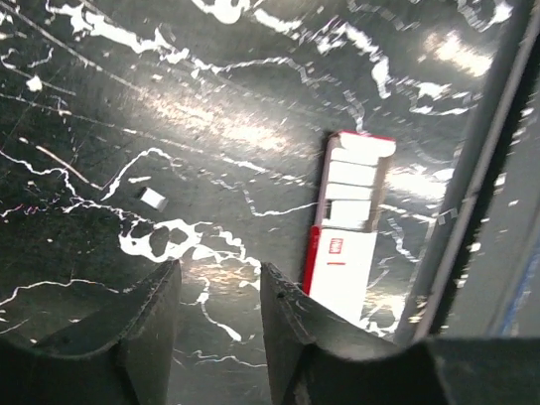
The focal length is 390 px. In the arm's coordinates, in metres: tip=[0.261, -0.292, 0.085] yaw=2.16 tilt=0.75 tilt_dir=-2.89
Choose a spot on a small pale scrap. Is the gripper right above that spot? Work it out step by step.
Small pale scrap: pixel (150, 196)
Going straight down, the gripper lands at: (183, 235)
Error right in the picture ≈ -0.017 m
Error up in the picture ≈ 0.022 m
Picture right, in the arm's axes = (cos(yaw), sin(yaw)) = (cos(2.16), sin(2.16)) = (-0.556, 0.831)
Picture up, in the arm's axes = (-sin(yaw), cos(yaw)) = (-0.831, -0.556)
Move = error right * picture right + error up * picture up = -0.017 * (-0.556, 0.831) + 0.022 * (-0.831, -0.556) = (-0.009, -0.026) m
New position = tip + move = (0.261, -0.292) + (-0.009, -0.026) = (0.252, -0.318) m
Distance to move = sqrt((-0.009)^2 + (-0.026)^2) = 0.028 m
Lined up (within 0.02 m)? 0.028 >= 0.02, so no
